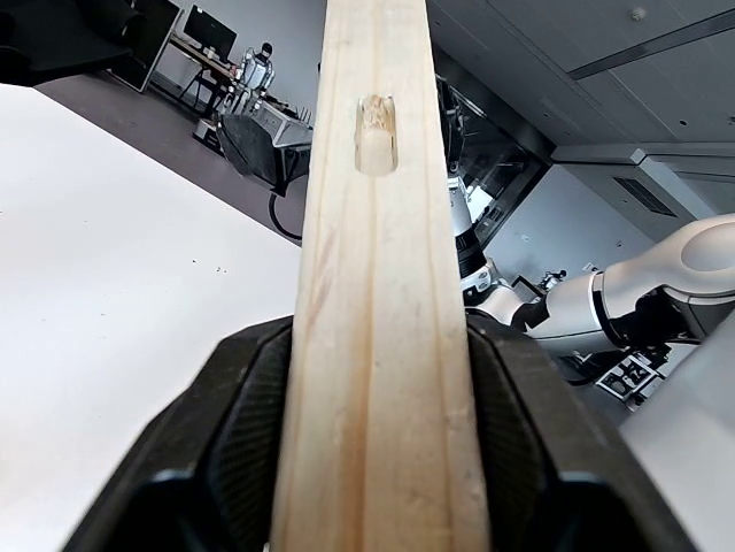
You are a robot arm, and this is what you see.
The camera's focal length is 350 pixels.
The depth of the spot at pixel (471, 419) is 7.0 centimeters.
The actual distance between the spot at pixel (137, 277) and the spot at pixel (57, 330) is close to 10.2 centimeters.
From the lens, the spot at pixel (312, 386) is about 7.3 centimeters away.
